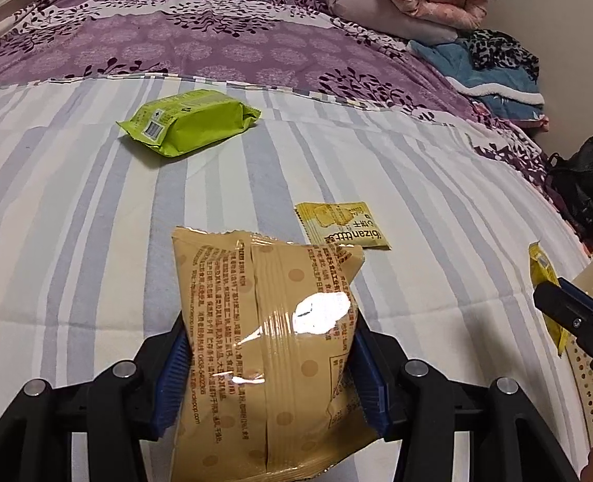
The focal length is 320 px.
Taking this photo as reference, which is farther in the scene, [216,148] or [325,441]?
[216,148]

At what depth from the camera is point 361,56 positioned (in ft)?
2.688

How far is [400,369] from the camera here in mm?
78

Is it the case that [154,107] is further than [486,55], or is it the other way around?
[486,55]

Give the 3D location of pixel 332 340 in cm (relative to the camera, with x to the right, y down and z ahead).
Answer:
(1.2, 3.1, 9.7)

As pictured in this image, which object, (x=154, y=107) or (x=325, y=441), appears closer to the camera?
(x=325, y=441)

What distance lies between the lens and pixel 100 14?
25.14 inches

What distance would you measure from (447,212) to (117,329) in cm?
34.0

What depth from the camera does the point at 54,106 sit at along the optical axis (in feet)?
1.175

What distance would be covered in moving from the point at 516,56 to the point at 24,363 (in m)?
1.499

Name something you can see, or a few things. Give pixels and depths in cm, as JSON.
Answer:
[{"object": "striped bed sheet", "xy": [12, 225], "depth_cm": 18.6}, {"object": "tan snack bag", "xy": [266, 355], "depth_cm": 8.9}, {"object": "green snack pack", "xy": [189, 124], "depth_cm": 28.3}, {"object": "small yellow packet", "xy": [344, 228], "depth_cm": 25.6}]

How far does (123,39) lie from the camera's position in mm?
566

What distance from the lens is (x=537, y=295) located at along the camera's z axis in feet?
0.520

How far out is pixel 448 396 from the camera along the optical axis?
0.066 m

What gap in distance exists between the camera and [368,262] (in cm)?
25.7

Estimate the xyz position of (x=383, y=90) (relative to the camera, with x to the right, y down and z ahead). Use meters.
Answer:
(0.220, -0.366, 0.703)

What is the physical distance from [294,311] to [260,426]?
3.7 cm
